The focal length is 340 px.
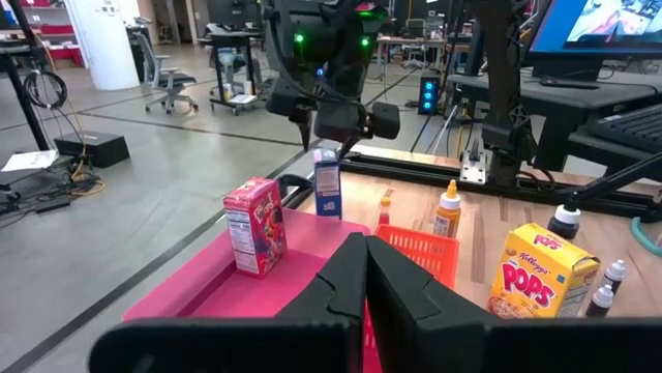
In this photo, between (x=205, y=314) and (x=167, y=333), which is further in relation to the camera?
(x=205, y=314)

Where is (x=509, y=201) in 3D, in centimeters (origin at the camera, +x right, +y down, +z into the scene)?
(34.7, 2.3, 65.9)

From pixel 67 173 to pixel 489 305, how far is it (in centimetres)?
318.0

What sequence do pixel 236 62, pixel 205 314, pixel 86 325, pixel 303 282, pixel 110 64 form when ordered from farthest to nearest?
pixel 110 64, pixel 236 62, pixel 86 325, pixel 303 282, pixel 205 314

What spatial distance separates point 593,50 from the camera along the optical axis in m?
0.855

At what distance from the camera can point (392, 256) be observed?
8.7 centimetres

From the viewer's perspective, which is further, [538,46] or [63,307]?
[63,307]

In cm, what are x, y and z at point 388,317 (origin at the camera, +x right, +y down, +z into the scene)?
(1.2, 2.9, 7.6)

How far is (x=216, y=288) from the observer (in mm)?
446

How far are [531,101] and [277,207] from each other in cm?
77.5

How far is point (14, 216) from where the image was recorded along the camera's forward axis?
86.71 inches

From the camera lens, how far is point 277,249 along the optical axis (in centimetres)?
49.1

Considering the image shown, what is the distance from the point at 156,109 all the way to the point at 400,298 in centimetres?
531.4

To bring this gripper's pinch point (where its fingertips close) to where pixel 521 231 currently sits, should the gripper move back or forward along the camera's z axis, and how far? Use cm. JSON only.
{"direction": "forward", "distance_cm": 24.4}

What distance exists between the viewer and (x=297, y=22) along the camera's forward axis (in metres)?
0.352

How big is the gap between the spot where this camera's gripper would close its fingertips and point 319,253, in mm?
403

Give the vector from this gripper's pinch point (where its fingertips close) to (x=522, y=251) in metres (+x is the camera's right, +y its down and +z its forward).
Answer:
(0.188, 0.045, 0.239)

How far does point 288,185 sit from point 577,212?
0.483 metres

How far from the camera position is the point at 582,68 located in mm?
954

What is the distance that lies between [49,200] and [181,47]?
14.398 feet

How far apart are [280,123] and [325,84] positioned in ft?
11.983

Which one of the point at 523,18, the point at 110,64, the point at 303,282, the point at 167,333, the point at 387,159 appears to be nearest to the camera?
the point at 167,333

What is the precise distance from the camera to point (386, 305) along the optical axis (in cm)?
7.7

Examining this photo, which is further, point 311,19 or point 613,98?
point 613,98

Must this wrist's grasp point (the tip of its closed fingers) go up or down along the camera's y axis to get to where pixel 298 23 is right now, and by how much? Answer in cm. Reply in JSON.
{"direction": "up", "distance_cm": 19.5}

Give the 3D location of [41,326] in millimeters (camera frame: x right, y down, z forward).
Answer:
(-1229, 575, 1396)

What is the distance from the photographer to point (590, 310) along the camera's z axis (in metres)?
0.402
